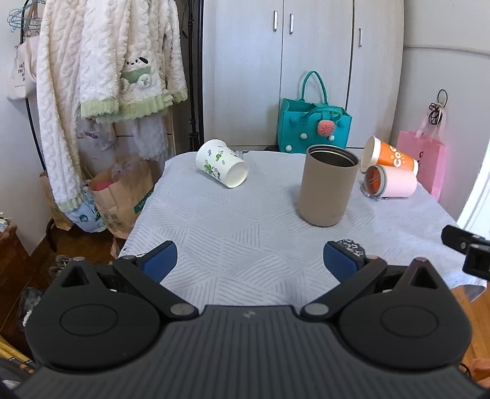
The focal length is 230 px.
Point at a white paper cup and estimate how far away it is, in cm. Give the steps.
Position in the image: (215, 158)
Opposite edges: (200, 148), (245, 177)
Size in pixels = √((245 − 200)² + (177 − 148)²) = 54 px
Real size ≈ 9.9 cm
Distance = focal length × real size ÷ size in pixels = 230 × 9.9 ÷ 54 = 42.2 cm
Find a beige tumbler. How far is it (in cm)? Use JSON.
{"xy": [330, 168], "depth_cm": 27.5}
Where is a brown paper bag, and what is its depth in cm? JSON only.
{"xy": [119, 204], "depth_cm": 89.4}
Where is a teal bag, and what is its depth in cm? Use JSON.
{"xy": [300, 118], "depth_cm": 83.8}
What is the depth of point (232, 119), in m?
1.01
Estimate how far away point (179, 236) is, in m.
0.30
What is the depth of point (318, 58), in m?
0.89
